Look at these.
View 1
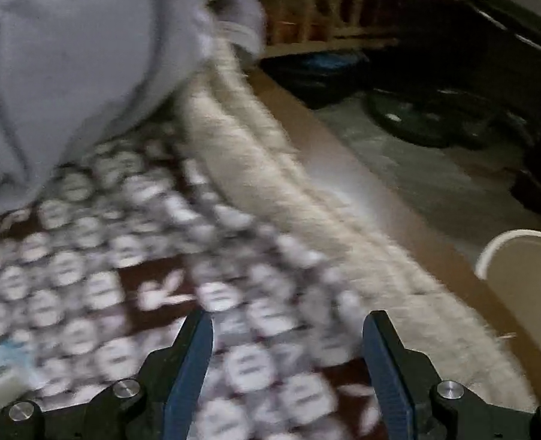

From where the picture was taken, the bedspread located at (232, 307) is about 221 mm away.
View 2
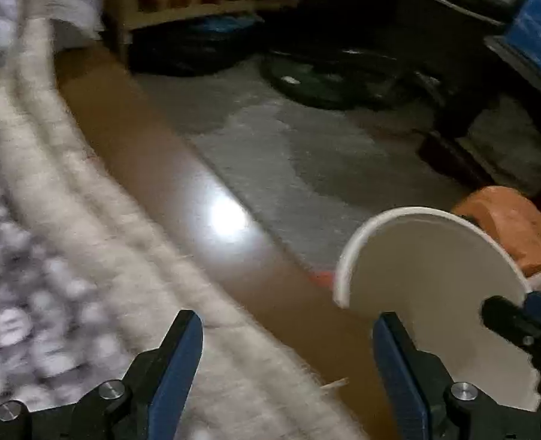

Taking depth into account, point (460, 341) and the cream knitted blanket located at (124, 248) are 460 mm apart.
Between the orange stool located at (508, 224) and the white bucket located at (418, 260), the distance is 411 mm.
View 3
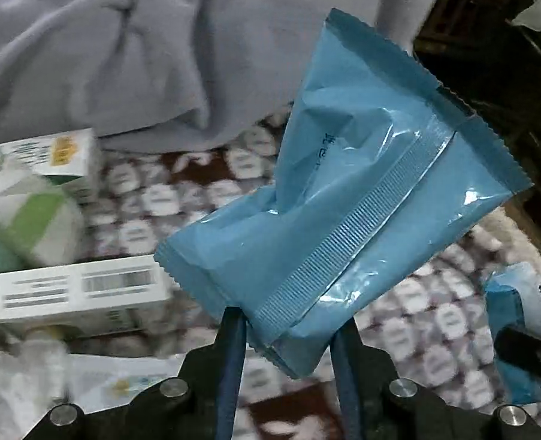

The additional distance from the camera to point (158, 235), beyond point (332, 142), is 143 mm.
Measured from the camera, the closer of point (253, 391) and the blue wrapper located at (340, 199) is the blue wrapper located at (340, 199).
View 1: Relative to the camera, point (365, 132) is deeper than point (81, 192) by 833 mm.
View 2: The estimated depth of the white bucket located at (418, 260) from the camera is 438 mm.
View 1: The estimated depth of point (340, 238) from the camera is 212 mm.
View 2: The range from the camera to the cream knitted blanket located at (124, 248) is 168 mm.
